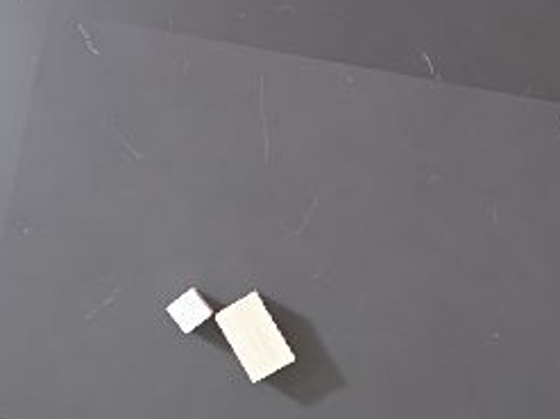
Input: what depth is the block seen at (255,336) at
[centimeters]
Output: In camera coordinates, the block seen at (255,336) has a depth of 39.2 cm.
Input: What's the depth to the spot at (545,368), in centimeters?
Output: The camera is separated from the spot at (545,368) by 42.1 cm.
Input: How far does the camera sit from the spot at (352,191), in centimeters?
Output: The spot at (352,191) lies at roughly 42.4 cm from the camera.
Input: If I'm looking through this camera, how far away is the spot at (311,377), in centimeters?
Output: The distance from the camera to the spot at (311,377) is 41.5 cm.
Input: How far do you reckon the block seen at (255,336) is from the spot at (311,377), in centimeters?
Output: From the block seen at (255,336) to the spot at (311,377) it is 5.0 cm.
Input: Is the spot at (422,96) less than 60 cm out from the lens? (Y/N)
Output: Y.
